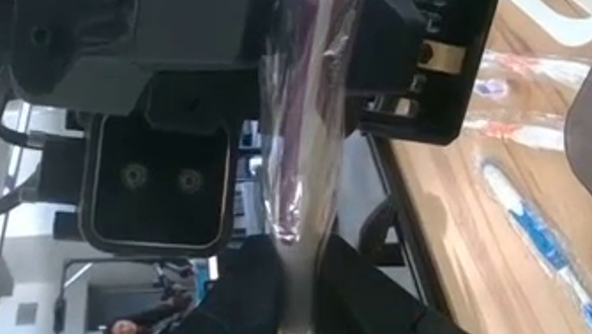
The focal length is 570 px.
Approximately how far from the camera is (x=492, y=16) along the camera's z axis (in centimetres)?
18.5

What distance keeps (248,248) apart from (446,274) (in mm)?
501

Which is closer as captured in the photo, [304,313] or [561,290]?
[304,313]

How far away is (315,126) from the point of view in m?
0.094

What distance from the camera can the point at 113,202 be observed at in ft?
0.534

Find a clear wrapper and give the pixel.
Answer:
(310, 94)

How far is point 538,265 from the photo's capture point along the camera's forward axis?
0.431m

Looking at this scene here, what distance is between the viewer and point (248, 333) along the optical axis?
67mm

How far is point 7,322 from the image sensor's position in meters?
3.949

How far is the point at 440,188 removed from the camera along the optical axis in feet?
1.886

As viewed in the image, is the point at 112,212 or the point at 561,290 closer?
the point at 112,212

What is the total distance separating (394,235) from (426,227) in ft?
0.219

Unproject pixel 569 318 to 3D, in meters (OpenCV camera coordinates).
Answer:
(0.182, 0.101, 0.399)

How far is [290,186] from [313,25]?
1.04 inches

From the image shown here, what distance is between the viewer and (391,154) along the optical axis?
0.689 metres

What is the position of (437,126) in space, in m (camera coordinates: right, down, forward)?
(0.045, -0.013, 0.188)

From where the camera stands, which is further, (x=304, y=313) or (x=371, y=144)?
(x=371, y=144)

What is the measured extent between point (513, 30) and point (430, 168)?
18.2cm
